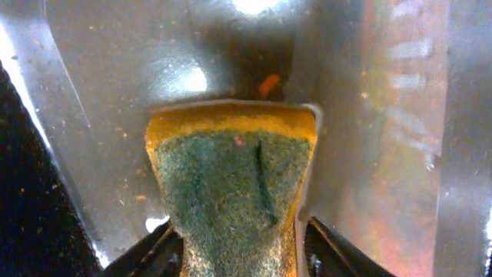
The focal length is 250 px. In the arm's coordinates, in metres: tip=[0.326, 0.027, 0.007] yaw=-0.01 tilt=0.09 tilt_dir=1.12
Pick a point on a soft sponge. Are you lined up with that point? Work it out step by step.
Soft sponge: at (230, 177)
Going straight down, the gripper lands at: (243, 229)
Error right in the picture ≈ -0.004 m
Error up in the picture ≈ 0.029 m
Picture right, in the arm's axes = (cos(yaw), sin(yaw)) = (cos(-0.01), sin(-0.01)) = (1.000, -0.010)
Picture up, in the arm's axes = (-sin(yaw), cos(yaw)) = (0.010, 1.000)
Move = error right · picture right + error up · picture up = -0.004 · (1.000, -0.010) + 0.029 · (0.010, 1.000) = (-0.004, 0.029) m
New position = tip + move = (0.326, 0.027) + (-0.004, 0.029) = (0.322, 0.056) m
Length of the move = √((-0.004)² + 0.029²) = 0.029 m
Lined up (within 0.02 m)? 0.029 ≥ 0.02, so no
